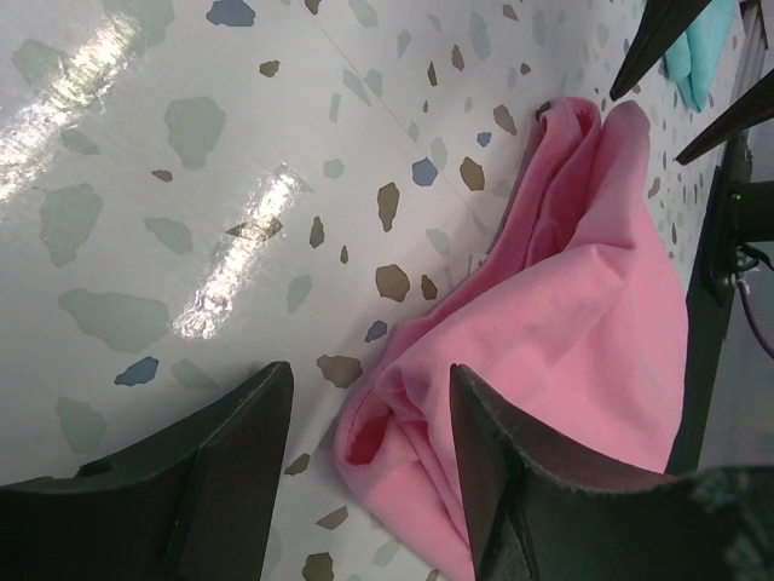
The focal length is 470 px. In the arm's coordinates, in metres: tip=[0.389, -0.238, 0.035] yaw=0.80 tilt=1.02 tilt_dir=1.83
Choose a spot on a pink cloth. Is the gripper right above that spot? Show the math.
Pink cloth: at (571, 321)
Where the gripper would land: (324, 361)
Offset right in the picture ~ 0.086 m
Offset up in the picture ~ 0.014 m
Picture right, in the arm's axes = (cos(yaw), sin(yaw)) = (cos(0.80), sin(0.80)) = (0.697, 0.717)
Picture up, in the arm's axes = (-sin(yaw), cos(yaw)) = (-0.717, 0.697)
Move = offset right * picture right + offset up * picture up = 0.086 * (0.697, 0.717) + 0.014 * (-0.717, 0.697) = (0.050, 0.071) m
New position = tip + move = (0.389, -0.238) + (0.050, 0.071) = (0.439, -0.167) m
Length of the move = sqrt(0.050**2 + 0.071**2) = 0.087 m
Lined up (within 0.02 m)? 0.087 >= 0.02, so no
